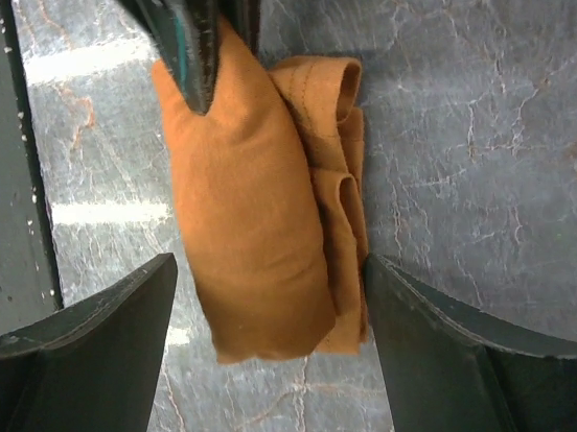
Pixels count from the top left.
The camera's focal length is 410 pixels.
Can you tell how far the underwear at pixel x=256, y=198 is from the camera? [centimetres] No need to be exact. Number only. 12
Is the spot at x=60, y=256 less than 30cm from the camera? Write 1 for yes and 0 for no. 1
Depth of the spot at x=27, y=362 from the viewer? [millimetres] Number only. 60
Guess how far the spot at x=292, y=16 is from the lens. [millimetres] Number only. 148
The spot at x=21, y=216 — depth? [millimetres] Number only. 219
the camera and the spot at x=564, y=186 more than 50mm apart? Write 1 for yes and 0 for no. 1
